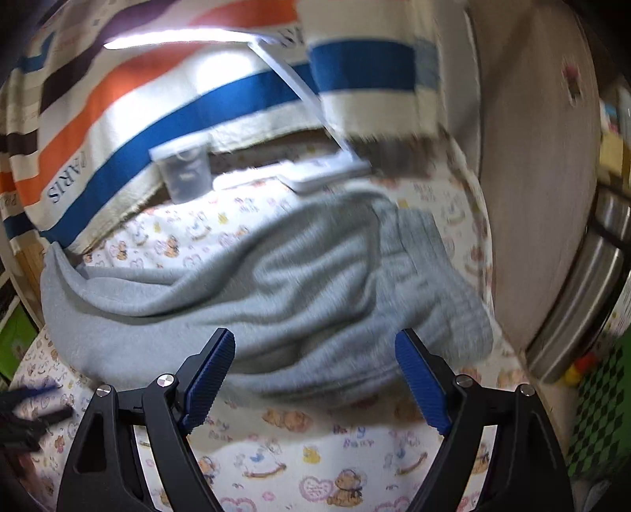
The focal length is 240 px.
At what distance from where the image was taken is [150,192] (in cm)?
35.1

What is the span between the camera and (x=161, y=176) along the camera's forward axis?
0.35 m

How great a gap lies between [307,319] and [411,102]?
0.26 meters

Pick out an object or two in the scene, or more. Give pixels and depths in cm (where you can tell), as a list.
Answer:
- clear plastic container (183, 169)
- white desk lamp (323, 173): 31.4 cm
- grey pants (276, 284): 25.5 cm
- steel flask (583, 295)
- wooden panel (532, 197)
- bear-print tablecloth (315, 473)

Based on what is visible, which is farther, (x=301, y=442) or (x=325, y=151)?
(x=325, y=151)

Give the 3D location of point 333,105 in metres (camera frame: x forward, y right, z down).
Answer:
(0.222, 0.020, -0.174)

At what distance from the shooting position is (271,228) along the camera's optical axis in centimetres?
27.0

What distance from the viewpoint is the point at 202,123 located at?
12.69 inches

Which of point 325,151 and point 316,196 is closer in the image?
point 316,196

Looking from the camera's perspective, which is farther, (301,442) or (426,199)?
(426,199)

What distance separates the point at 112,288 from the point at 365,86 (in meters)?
0.52

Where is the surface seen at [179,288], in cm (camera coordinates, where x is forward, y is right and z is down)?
(26.8, -17.0, 3.0)

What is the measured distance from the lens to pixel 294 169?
1.097ft

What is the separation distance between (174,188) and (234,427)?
363 millimetres

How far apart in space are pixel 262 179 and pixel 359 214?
0.17m

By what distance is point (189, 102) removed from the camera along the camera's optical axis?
0.30 metres

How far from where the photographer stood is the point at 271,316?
240 mm

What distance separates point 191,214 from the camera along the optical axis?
347mm
